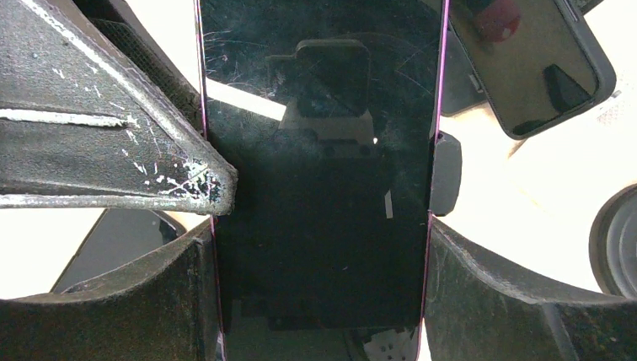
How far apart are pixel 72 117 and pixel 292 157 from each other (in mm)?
60

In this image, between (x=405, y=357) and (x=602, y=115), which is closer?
(x=405, y=357)

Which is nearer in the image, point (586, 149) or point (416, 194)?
point (416, 194)

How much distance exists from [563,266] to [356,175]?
24.4cm

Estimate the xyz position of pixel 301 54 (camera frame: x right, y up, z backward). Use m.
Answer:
(-0.005, 0.036, -0.104)

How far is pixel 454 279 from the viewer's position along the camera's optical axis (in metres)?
0.095

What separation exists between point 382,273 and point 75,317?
88 millimetres

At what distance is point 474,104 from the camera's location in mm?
289

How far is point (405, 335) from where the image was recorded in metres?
0.125

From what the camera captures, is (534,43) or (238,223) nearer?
(238,223)

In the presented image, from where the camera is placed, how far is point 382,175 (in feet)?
0.367

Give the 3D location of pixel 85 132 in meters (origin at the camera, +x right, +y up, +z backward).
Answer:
(-0.062, 0.013, -0.099)

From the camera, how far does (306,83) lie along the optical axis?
0.106m

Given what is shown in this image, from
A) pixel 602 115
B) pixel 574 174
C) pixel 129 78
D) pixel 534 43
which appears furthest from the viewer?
pixel 574 174

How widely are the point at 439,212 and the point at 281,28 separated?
2.87 inches

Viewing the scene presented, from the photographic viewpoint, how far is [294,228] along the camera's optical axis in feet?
0.382

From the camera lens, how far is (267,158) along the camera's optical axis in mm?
111

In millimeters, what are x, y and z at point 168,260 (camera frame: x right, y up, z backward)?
(-38, -20, -93)

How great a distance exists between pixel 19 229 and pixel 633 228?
1.628 ft

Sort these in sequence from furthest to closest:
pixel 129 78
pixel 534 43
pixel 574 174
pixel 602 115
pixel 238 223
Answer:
pixel 574 174, pixel 602 115, pixel 534 43, pixel 238 223, pixel 129 78

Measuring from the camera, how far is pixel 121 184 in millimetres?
103

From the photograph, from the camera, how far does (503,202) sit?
28.2cm

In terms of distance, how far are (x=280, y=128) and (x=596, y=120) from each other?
243mm
